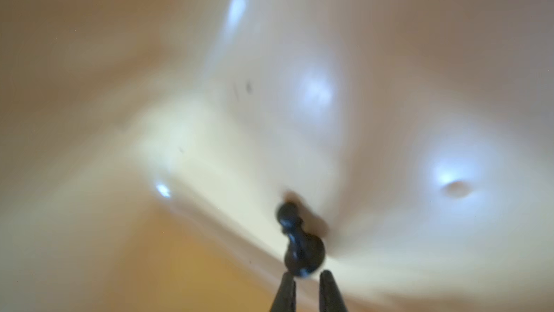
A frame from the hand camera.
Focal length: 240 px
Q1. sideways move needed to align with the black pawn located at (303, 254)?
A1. left 1 mm

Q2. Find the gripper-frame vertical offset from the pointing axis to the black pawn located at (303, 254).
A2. up 9 mm

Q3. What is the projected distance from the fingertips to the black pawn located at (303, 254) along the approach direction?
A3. roughly 7 mm

